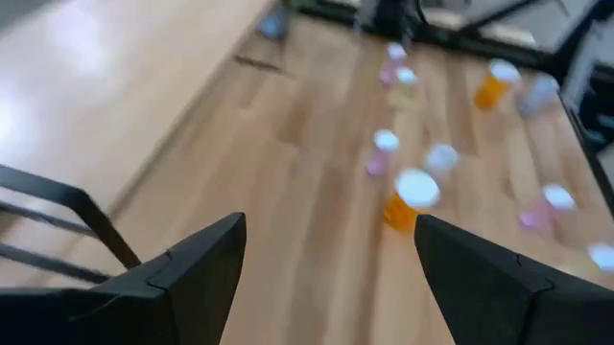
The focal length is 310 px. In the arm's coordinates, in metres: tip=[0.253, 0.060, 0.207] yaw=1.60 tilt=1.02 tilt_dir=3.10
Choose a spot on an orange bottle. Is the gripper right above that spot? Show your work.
Orange bottle: pixel (412, 200)
Where the gripper would land: below the image
Offset right in the image ≈ 0.114 m
Offset up in the image ≈ 0.125 m
Image right, in the arm's axes = (cos(yaw), sin(yaw)) = (cos(1.60), sin(1.60)) = (-0.029, 1.000)
Image up, in the arm's axes = (-sin(yaw), cos(yaw)) = (-1.000, -0.029)
Move = offset right × image right + offset up × image up = 0.114 × (-0.029, 1.000) + 0.125 × (-1.000, -0.029) = (-0.128, 0.110) m
Target = tip + move = (0.253, 0.060) + (-0.128, 0.110) = (0.125, 0.170) m
Length of the move = √((-0.128)² + 0.110²) = 0.169 m
Lined up (within 0.02 m)? 0.169 ≥ 0.02, so no
